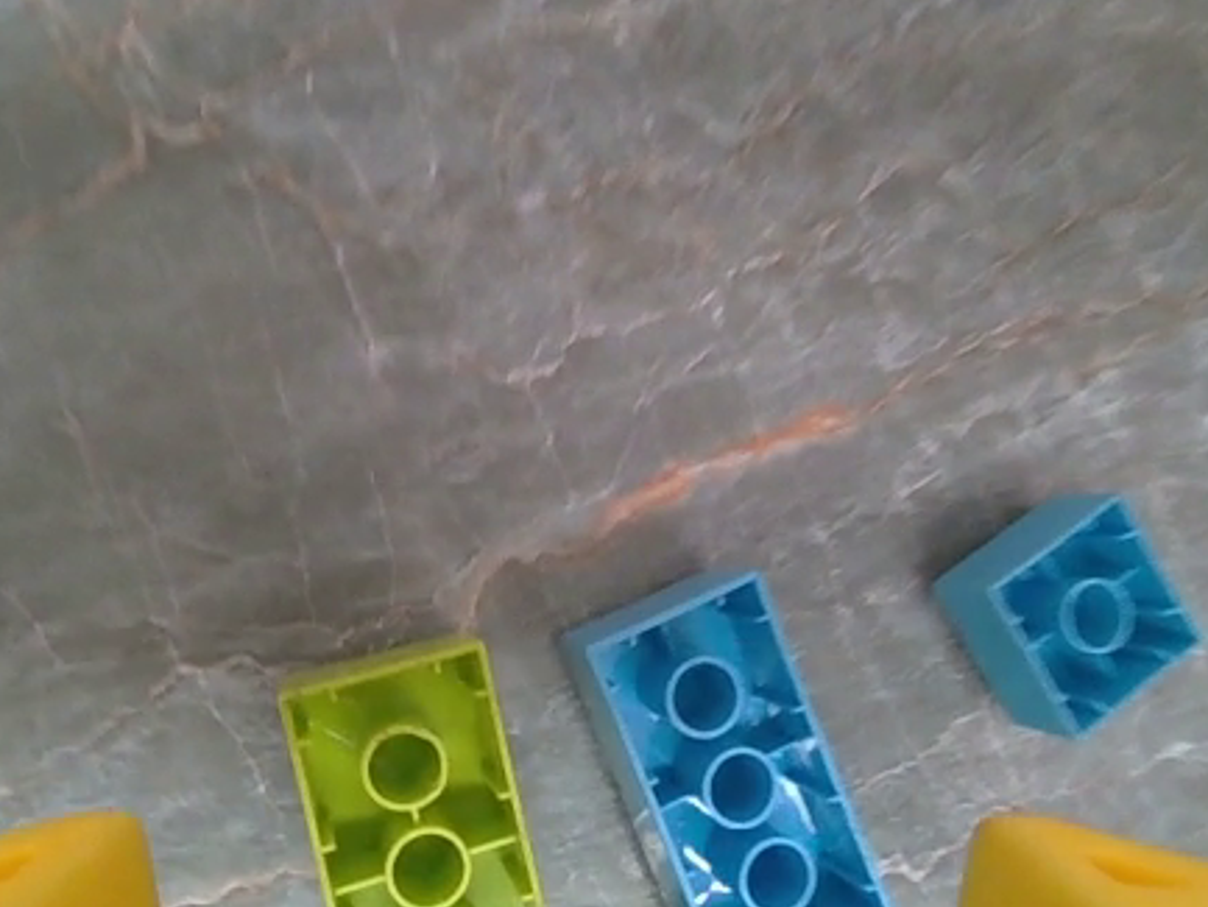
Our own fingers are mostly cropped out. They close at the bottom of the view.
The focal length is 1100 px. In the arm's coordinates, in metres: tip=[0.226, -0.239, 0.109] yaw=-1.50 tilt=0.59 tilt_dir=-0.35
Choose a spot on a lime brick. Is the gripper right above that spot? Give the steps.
Lime brick: at (422, 866)
Going straight down, the gripper lands at: (428, 728)
Error right in the picture ≈ -0.001 m
Error up in the picture ≈ -0.022 m
Picture right, in the arm's axes = (cos(yaw), sin(yaw)) = (cos(-1.50), sin(-1.50)) = (0.071, -0.997)
Picture up, in the arm's axes = (-sin(yaw), cos(yaw)) = (0.997, 0.071)
Move = error right × picture right + error up × picture up = -0.001 × (0.071, -0.997) + (-0.022) × (0.997, 0.071) = (-0.022, -0.001) m
New position = tip + move = (0.226, -0.239) + (-0.022, -0.001) = (0.204, -0.240) m
Length of the move = √((-0.022)² + (-0.001)²) = 0.022 m
Lined up (within 0.02 m)? 0.022 ≥ 0.02, so no
